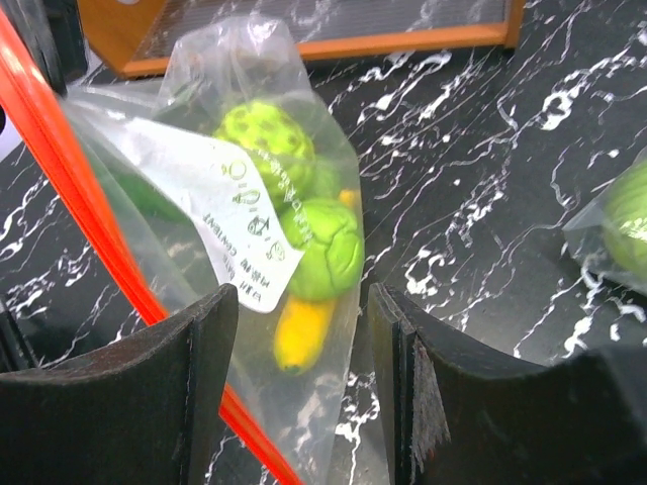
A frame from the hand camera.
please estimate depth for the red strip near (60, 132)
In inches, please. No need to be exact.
4 in.

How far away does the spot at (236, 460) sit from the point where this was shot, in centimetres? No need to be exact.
32 cm.

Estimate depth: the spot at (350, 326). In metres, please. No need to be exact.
0.33 m.

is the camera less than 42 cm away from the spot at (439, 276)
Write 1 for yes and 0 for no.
1

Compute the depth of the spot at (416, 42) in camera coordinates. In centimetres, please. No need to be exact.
40 cm.

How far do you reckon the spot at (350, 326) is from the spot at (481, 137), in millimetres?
211 mm.

